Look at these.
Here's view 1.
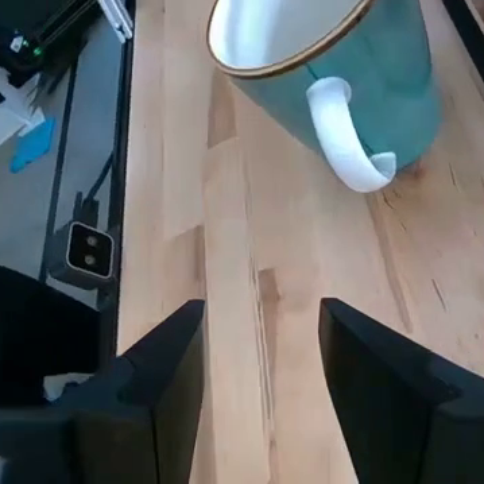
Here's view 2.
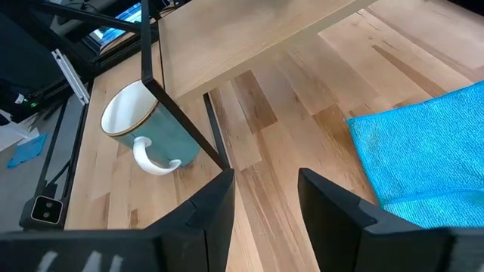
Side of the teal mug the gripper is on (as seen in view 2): right
